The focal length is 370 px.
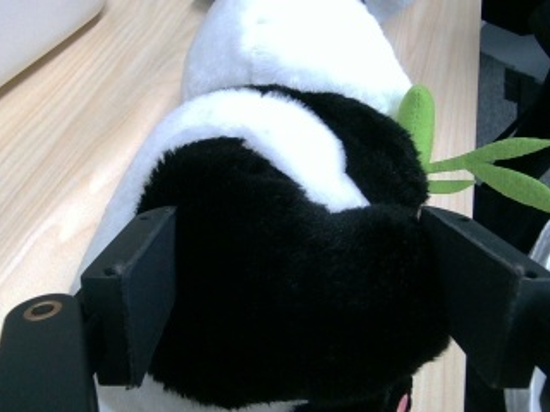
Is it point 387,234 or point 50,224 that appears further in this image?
point 50,224

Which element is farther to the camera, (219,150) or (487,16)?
(487,16)

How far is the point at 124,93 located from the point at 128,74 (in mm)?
19

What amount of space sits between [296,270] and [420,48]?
0.340 metres

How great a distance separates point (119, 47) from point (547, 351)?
1.054 feet

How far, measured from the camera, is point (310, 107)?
108mm

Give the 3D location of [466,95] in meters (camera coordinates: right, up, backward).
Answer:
(0.168, 0.098, -0.331)

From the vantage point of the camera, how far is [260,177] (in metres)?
0.089

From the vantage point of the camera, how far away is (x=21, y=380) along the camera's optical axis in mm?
48

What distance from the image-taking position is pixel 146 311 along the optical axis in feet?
0.238

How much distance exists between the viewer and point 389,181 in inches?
4.04

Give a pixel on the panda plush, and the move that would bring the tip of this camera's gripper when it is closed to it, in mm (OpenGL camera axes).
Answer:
(279,284), offset (-6, -10, 32)

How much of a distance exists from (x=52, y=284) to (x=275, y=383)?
175 mm

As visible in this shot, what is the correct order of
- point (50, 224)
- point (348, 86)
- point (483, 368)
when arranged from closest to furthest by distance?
1. point (483, 368)
2. point (348, 86)
3. point (50, 224)

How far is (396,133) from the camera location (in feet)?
0.369

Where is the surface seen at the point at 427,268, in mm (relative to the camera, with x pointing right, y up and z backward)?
(35, -14, -87)

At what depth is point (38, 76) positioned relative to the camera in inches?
10.46

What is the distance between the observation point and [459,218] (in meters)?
0.089
